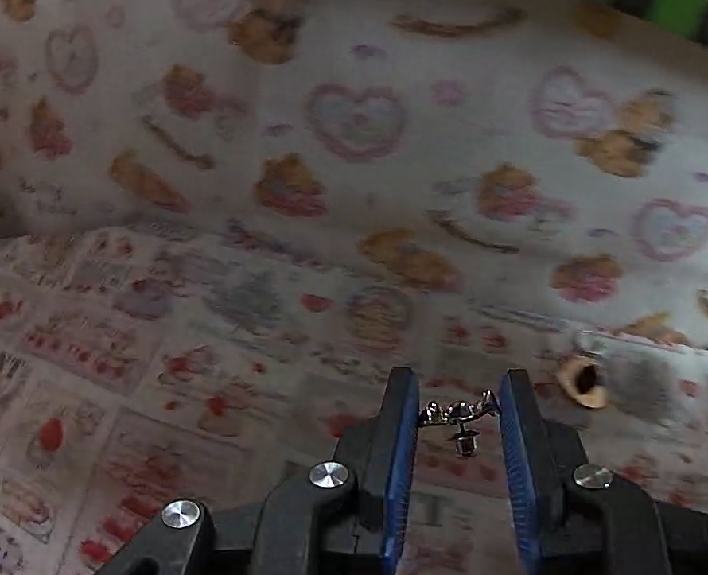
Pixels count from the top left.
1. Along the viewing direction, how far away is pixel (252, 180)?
196 millimetres
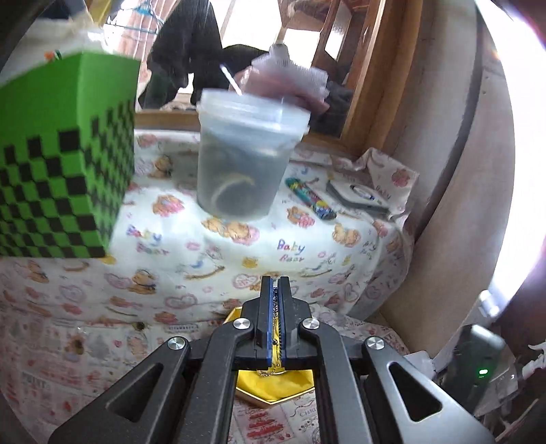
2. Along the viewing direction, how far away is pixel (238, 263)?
193 millimetres
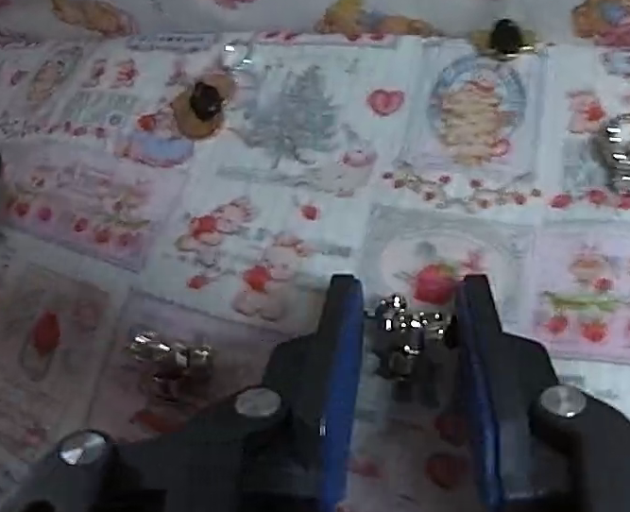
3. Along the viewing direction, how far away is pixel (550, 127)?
141 millimetres
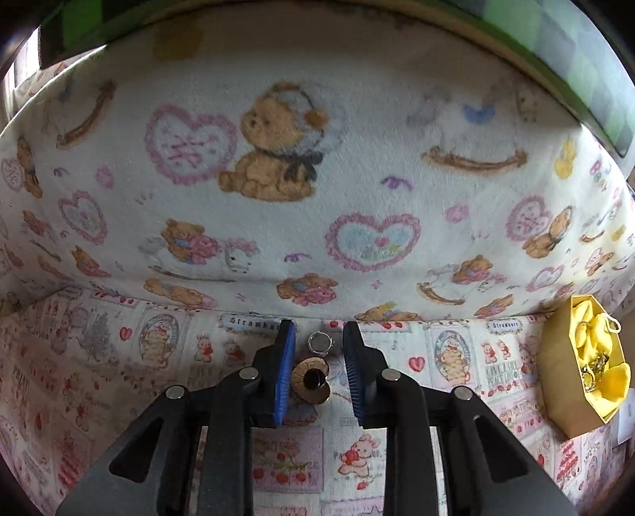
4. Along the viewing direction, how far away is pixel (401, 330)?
134 millimetres
